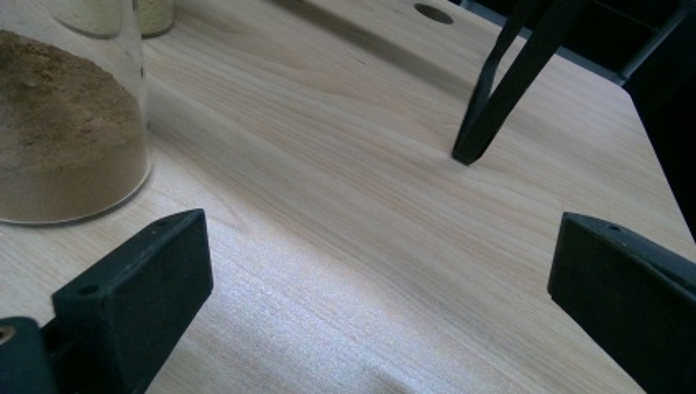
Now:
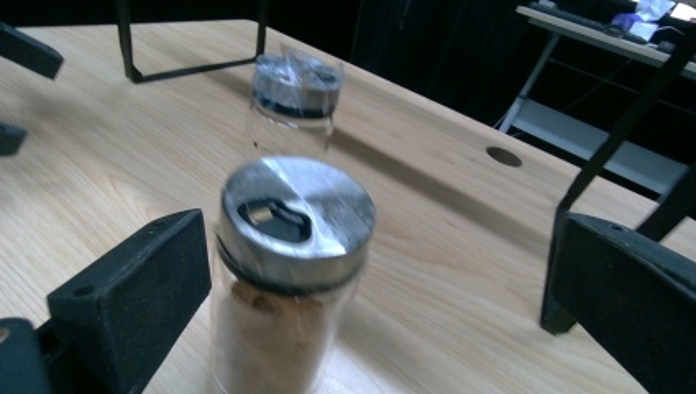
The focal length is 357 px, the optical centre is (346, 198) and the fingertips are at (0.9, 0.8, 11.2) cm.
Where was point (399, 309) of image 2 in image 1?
[275, 131]
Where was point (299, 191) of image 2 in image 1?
out of view
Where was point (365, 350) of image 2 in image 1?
[216, 168]
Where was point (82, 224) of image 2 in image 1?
out of view
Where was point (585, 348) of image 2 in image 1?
[499, 179]
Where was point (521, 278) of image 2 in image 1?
[436, 114]
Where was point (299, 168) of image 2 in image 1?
out of view
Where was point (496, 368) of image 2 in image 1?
[392, 191]
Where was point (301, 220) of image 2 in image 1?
out of view
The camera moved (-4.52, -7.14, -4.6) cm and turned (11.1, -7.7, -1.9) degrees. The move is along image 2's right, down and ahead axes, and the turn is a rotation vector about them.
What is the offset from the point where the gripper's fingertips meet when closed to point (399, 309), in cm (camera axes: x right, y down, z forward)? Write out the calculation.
Match in image 1: (275, 131)
Lens distortion: small
Corrected for the turn = (275, 131) rotated by (-11.1, 7.7, 1.9) degrees = (326, 200)
Shift in y = 200 − 309 = -109 px
Pixels from centre = 200 − 198 = 2 px
Depth = (focal length × move down − pixels from centre × move ahead) ÷ shift = (357 × (-7.14) − 2 × (-4.6)) ÷ (-109) = (-2548.98 − (-9.2)) ÷ (-109) = -2539.78 ÷ (-109) = 23.3 cm
Right of the camera = (x − centre x) × depth ÷ focal length = (399 − 346) × 23.3 ÷ 357 = 3.5 cm
Down from the camera = (y − centre y) × depth ÷ focal length = (309 − 198) × 23.3 ÷ 357 = 7.2 cm
From the fingertips = (right, down, depth) − fingertips = (3.5, 7.2, 23.3) − (0.9, 0.8, 11.2) = (2.6, 6.4, 12.1) cm
Between the fingers? no
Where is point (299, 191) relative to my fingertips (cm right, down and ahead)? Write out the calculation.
Match in image 1: out of view, so can't triangulate
Estimated depth ≈ 12.8 cm
Right of the camera = (x − centre x) × depth ÷ focal length = (299 − 346) × 12.8 ÷ 357 = -1.7 cm
Down from the camera = (y − centre y) × depth ÷ focal length = (191 − 198) × 12.8 ÷ 357 = -0.3 cm
From the fingertips = (right, down, depth) − fingertips = (-1.7, -0.3, 12.8) − (0.9, 0.8, 11.2) = (-2.6, -1.1, 1.6) cm
Between the fingers? no
